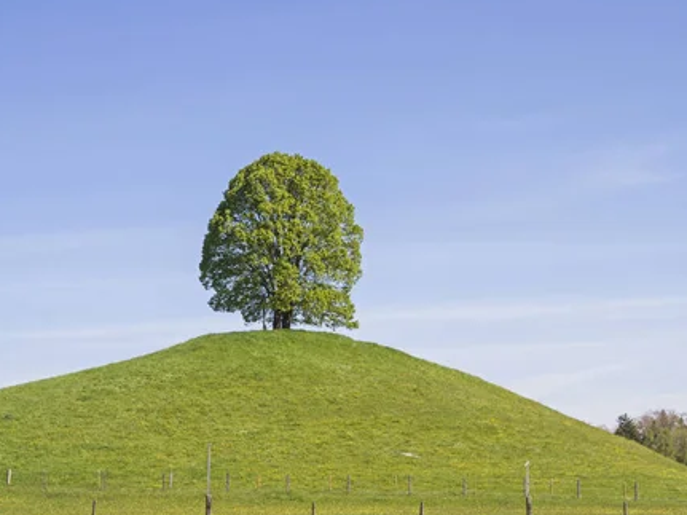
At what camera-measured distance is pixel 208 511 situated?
63.9 metres

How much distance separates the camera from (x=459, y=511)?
74199mm

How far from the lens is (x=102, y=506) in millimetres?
74110

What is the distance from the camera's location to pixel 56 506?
73661mm

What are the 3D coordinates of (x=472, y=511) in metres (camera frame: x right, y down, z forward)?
(8.57, 16.86, 74.78)

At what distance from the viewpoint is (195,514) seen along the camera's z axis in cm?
6971

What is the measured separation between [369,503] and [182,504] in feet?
42.6

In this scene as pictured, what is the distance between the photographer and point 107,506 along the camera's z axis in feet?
243

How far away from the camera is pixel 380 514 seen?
70.5 meters

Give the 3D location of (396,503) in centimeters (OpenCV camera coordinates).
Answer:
(369, 1726, 7891)

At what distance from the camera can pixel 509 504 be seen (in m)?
79.6

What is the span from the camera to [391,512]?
72.3 metres

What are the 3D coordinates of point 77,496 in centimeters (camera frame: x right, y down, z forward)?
(-1897, 1705, 7947)
